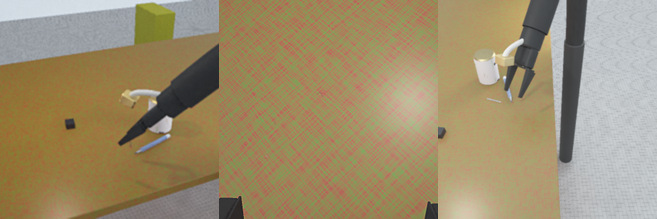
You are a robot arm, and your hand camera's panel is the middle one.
Q1. Checking: how far is the point at (374,157) from my camera right now?
A1. About 0.174 meters

Q2. What's the z-distance of the point at (283,194) from the camera?
A2. About 0.178 meters

Q3. What's the depth to the point at (421,104)?
A3. About 0.180 meters

Q4. How far is the point at (339,133) from me, looking through this camera?
A4. About 0.185 meters

Q5. If I drew a straight line from the point at (421,104) to the point at (237,174), how long would it be?
A5. About 0.132 meters

Q6. please estimate depth for the point at (381,8)
A6. About 0.214 meters

